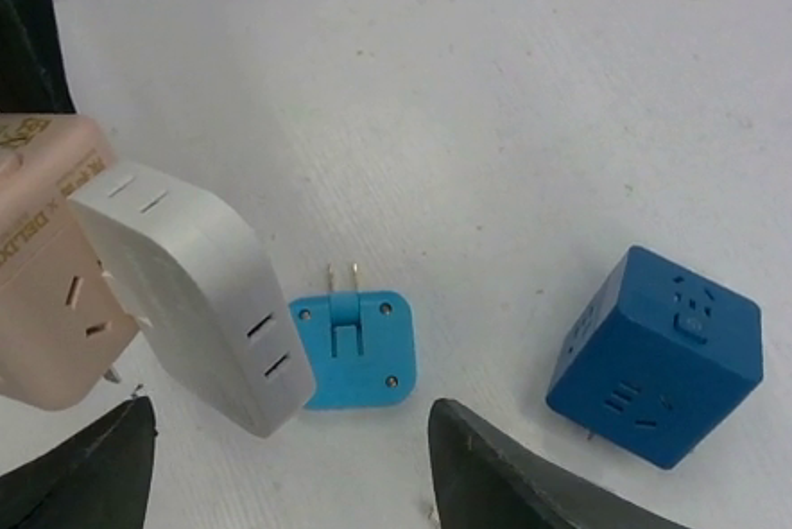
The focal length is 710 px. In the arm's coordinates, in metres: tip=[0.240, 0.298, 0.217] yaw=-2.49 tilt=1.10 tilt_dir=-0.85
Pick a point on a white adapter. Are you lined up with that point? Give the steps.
White adapter: at (189, 273)
Where the gripper would land if lowered straight down: (301, 423)
Offset right in the image ≈ -0.016 m
Offset up in the image ≈ 0.025 m
Image right, in the arm's axes = (cos(yaw), sin(yaw)) = (cos(-2.49), sin(-2.49)) = (-0.795, -0.606)
Image up, in the arm's axes = (-sin(yaw), cos(yaw)) = (0.606, -0.795)
Move = offset right * image right + offset up * image up = -0.016 * (-0.795, -0.606) + 0.025 * (0.606, -0.795) = (0.028, -0.010) m
New position = tip + move = (0.240, 0.298) + (0.028, -0.010) = (0.268, 0.288) m
Length of the move = sqrt(0.028^2 + (-0.010)^2) = 0.030 m
Lined up (within 0.02 m)? 0.030 >= 0.02, so no
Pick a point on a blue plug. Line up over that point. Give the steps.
Blue plug: at (357, 336)
Where the gripper would land if lowered straight down: (301, 423)
Offset right in the image ≈ 0.008 m
Offset up in the image ≈ 0.057 m
Image right, in the arm's axes = (cos(yaw), sin(yaw)) = (cos(-2.49), sin(-2.49)) = (-0.795, -0.606)
Image up, in the arm's axes = (-sin(yaw), cos(yaw)) = (0.606, -0.795)
Move = offset right * image right + offset up * image up = 0.008 * (-0.795, -0.606) + 0.057 * (0.606, -0.795) = (0.028, -0.050) m
New position = tip + move = (0.240, 0.298) + (0.028, -0.050) = (0.268, 0.248) m
Length of the move = sqrt(0.028^2 + (-0.050)^2) = 0.057 m
Lined up already (within 0.02 m)? 0.057 >= 0.02, so no
